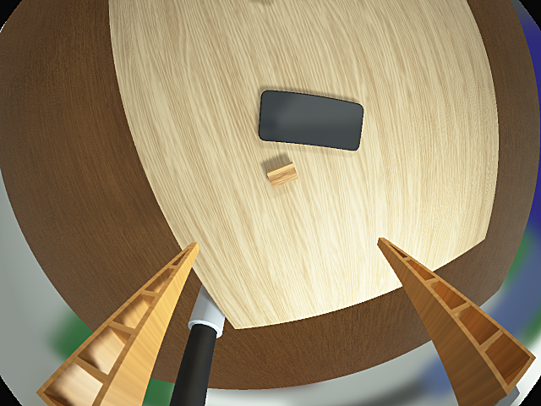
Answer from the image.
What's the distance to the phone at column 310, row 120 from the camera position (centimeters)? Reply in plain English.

25.4 centimetres or so.

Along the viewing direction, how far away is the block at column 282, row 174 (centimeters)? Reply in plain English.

Estimated at 27.6 centimetres.

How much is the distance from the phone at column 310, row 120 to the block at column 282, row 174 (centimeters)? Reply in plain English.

Approximately 8.6 centimetres.

